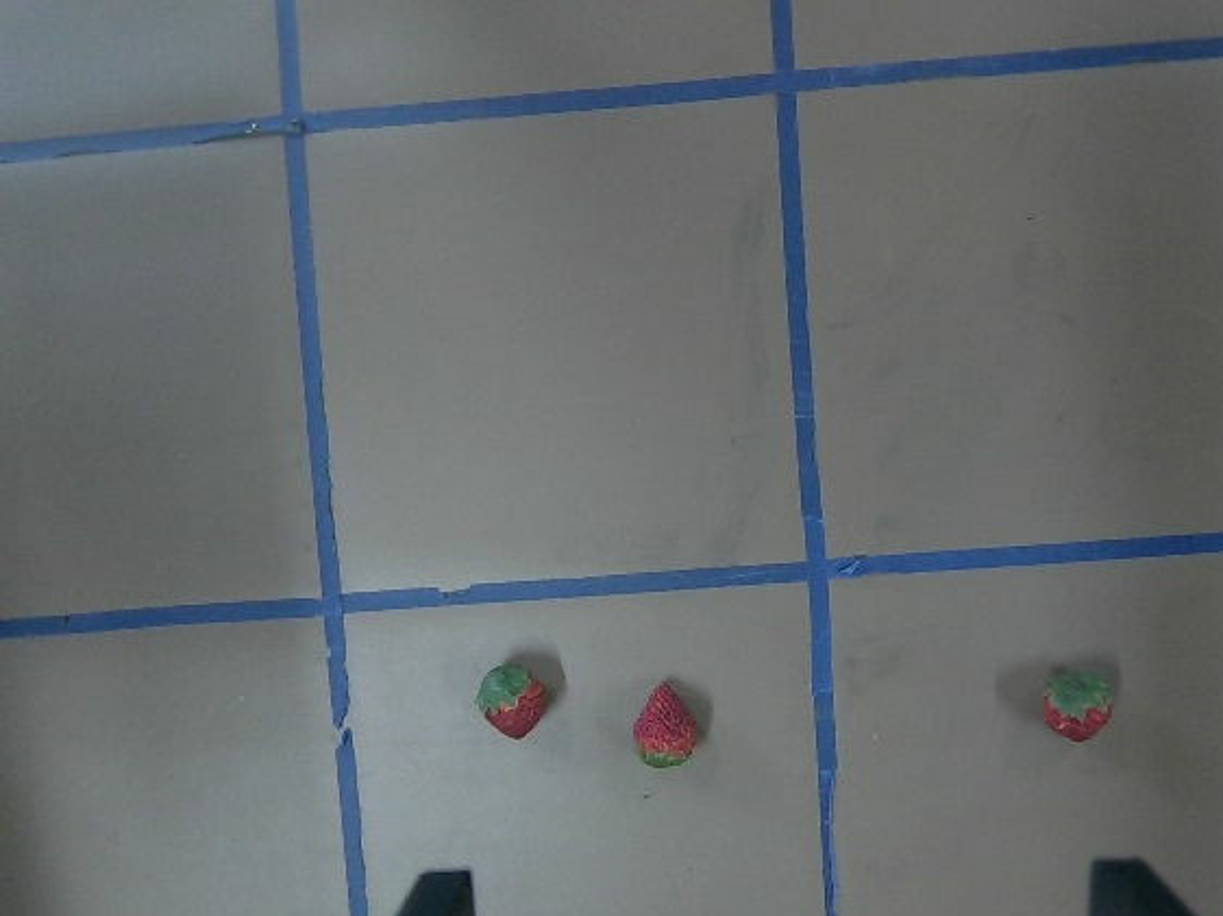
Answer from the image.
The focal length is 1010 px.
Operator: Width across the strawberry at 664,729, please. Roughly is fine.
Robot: The breadth of the strawberry at 664,729 is about 1 inch.
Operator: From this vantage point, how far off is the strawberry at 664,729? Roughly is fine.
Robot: The strawberry at 664,729 is at a depth of 19 inches.
